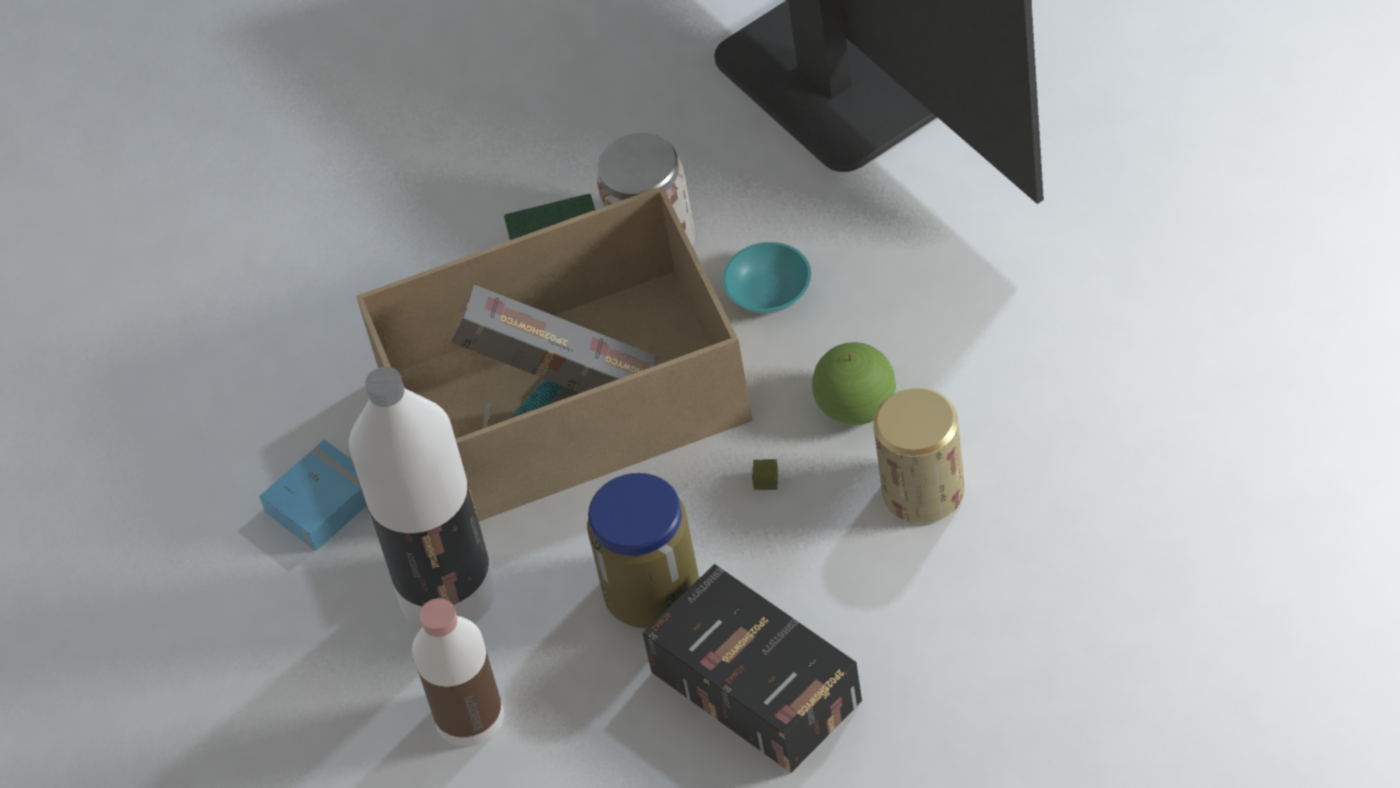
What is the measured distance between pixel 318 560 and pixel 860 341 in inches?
21.21

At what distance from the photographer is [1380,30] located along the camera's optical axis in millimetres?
3469

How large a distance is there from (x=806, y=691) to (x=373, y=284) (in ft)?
2.22

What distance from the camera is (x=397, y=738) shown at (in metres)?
3.10

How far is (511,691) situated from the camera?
3121 millimetres

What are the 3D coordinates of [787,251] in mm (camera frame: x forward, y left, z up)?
(3361, -82, 134)

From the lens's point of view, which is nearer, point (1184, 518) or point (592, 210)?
point (1184, 518)

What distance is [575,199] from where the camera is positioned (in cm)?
341.5

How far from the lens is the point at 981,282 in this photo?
3.34 m

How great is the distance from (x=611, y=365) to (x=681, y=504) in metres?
0.20

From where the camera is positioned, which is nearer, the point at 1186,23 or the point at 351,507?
the point at 351,507

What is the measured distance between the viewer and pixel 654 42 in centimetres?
357.1

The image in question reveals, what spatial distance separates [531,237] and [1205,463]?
64.6cm

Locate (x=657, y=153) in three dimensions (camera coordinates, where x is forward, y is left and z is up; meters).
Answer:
(3.324, 0.040, 0.224)

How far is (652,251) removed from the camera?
10.994 feet

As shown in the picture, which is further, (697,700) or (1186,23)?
(1186,23)

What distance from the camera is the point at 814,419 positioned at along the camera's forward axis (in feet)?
10.70
